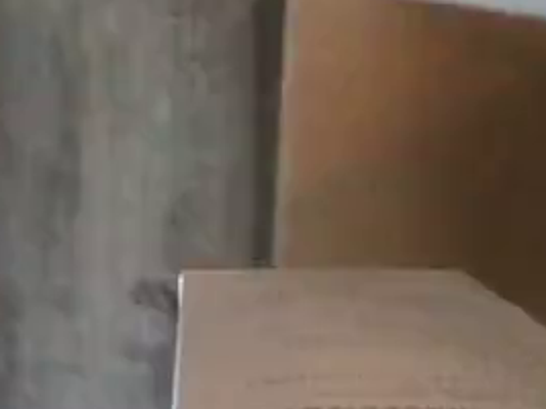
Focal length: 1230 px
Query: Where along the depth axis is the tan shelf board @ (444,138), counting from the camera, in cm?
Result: About 31.7 centimetres from the camera.
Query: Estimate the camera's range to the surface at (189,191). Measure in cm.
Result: It's about 38.3 centimetres away.
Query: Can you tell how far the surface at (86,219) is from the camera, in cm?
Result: Approximately 37.9 centimetres.
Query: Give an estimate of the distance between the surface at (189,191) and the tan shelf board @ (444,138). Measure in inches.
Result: Estimated: 3.8 inches.
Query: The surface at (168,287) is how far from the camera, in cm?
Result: The surface at (168,287) sits about 38.9 centimetres away.
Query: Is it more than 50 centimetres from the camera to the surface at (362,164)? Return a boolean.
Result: False
